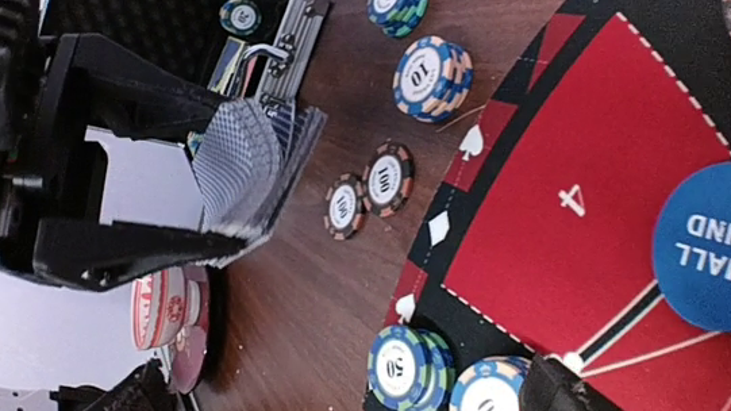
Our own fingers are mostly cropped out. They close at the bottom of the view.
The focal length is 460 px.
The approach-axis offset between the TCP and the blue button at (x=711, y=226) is 0.02 m.
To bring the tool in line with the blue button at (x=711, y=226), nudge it right.
